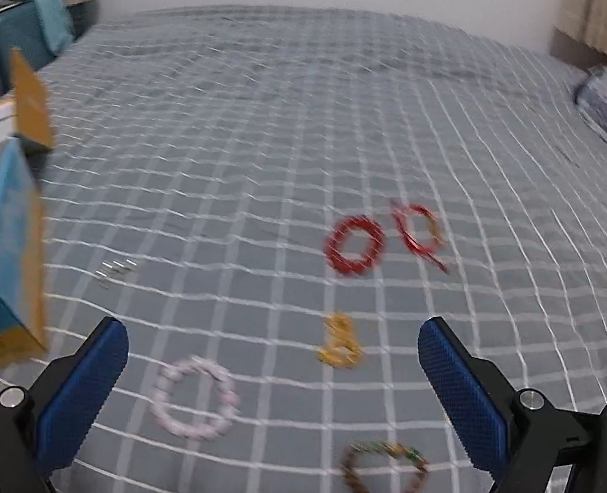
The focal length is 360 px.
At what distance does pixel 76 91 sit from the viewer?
0.69m

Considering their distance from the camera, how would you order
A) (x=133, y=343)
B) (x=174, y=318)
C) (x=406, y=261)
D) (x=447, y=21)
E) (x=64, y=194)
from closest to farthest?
1. (x=133, y=343)
2. (x=174, y=318)
3. (x=406, y=261)
4. (x=64, y=194)
5. (x=447, y=21)

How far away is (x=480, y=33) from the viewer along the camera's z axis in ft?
3.24

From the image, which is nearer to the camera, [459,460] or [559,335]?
[459,460]

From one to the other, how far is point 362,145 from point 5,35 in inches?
42.69

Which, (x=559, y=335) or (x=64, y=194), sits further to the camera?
(x=64, y=194)

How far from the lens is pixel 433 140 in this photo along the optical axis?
585mm

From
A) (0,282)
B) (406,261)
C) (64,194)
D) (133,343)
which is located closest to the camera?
(0,282)

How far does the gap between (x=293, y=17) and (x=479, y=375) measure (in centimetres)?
115.2

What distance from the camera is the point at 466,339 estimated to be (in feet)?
1.02

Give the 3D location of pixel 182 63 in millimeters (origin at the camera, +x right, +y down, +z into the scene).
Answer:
(-303, -464, 795)

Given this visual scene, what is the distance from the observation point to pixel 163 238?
37.3cm

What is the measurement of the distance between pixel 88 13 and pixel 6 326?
1386 millimetres

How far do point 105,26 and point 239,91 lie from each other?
76.8 cm

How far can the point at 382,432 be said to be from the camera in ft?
0.81

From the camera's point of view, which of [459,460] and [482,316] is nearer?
[459,460]

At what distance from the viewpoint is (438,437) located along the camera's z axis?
9.51 inches

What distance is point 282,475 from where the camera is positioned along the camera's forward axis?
0.22 metres

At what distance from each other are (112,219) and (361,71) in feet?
2.22

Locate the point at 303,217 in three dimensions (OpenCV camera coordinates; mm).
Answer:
(0, -33, 407)

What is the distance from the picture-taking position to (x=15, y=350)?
238 millimetres

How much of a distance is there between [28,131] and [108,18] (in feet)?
3.48

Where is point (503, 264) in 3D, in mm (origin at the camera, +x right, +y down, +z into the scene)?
(233, 24, 375)
